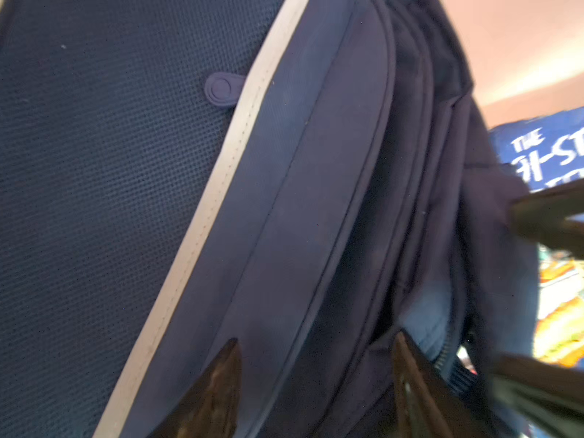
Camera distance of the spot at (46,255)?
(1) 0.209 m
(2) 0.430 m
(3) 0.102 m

3

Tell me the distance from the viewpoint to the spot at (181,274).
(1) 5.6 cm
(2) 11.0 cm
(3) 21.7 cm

2

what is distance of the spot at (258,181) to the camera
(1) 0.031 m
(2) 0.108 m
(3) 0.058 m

2

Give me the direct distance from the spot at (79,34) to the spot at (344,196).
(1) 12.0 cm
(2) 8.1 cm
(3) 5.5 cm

1

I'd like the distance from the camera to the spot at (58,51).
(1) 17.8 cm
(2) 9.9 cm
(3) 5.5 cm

2

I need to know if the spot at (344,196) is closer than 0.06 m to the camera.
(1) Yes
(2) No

2

